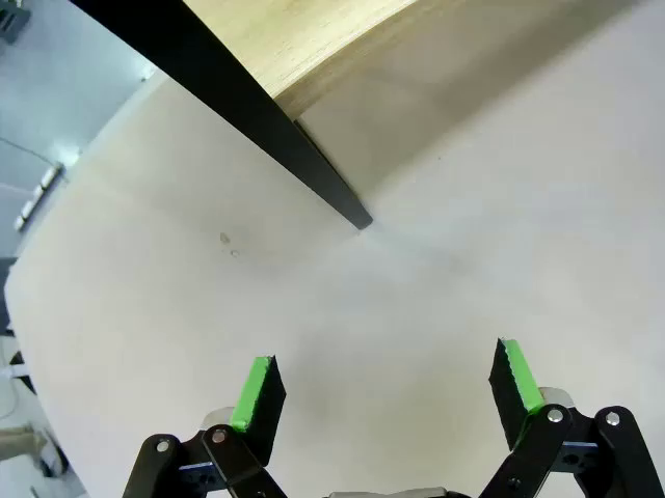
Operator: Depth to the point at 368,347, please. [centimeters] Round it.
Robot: ~24 cm
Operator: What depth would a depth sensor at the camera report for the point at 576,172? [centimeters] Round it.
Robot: ~21 cm
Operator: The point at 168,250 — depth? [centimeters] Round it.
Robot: ~28 cm
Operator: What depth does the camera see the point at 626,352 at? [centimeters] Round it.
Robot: ~19 cm
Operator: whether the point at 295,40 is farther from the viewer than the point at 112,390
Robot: No
